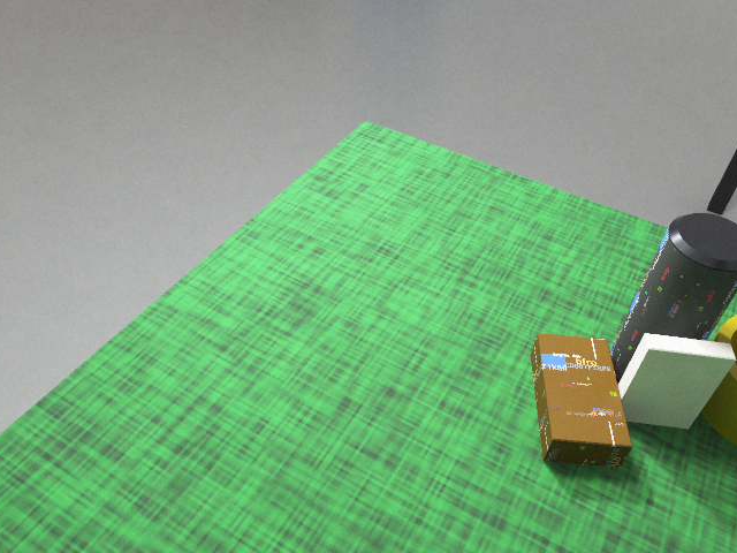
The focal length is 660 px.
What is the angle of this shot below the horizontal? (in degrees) 44 degrees.
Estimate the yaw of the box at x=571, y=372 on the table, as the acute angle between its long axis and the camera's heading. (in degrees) 2 degrees.
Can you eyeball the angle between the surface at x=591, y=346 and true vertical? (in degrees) 90 degrees.
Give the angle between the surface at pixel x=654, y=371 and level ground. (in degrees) 90 degrees.
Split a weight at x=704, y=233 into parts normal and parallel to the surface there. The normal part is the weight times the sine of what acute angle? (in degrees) 90 degrees.
